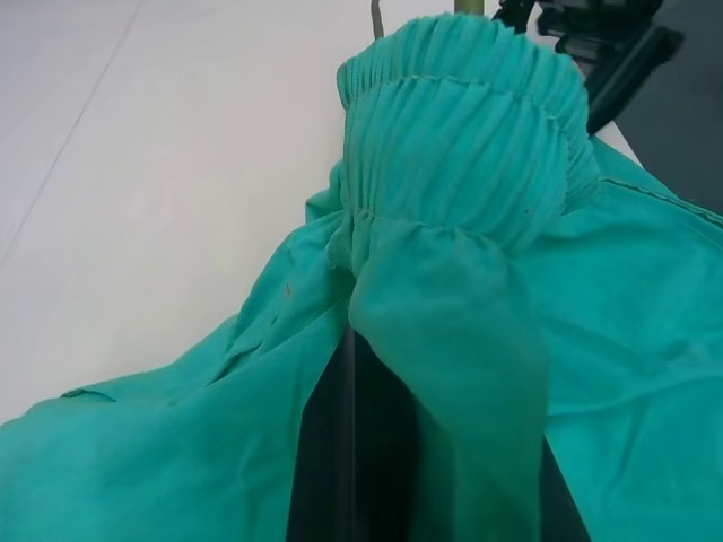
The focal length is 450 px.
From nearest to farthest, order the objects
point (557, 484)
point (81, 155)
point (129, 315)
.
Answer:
1. point (557, 484)
2. point (129, 315)
3. point (81, 155)

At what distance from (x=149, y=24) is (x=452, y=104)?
0.467 meters

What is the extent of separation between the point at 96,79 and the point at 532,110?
42.0 centimetres

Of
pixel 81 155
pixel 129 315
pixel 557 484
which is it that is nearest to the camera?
pixel 557 484

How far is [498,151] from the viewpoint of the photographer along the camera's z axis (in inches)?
2.61

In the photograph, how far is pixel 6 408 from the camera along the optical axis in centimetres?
19.6

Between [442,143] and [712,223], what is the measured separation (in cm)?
15.1

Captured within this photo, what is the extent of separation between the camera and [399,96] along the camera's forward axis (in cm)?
7.2

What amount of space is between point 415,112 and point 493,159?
0.57 inches

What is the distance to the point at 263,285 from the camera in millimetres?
161

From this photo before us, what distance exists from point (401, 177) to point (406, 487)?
46 mm

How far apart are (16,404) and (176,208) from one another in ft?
0.401

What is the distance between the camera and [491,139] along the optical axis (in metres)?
0.066

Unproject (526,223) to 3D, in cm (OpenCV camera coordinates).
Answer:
(2.5, -0.8, 6.8)

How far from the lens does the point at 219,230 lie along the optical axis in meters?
0.238

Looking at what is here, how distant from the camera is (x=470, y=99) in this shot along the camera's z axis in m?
0.067

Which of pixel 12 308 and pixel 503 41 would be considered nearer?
pixel 503 41

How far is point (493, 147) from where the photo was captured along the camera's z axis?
0.066 meters

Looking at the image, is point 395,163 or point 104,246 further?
point 104,246

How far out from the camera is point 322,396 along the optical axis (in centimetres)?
6.6

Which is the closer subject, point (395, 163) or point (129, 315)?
point (395, 163)

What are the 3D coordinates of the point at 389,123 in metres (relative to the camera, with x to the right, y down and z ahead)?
(0.004, -0.025, 0.072)

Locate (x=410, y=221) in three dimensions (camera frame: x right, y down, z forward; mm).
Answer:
(7, -8, 67)
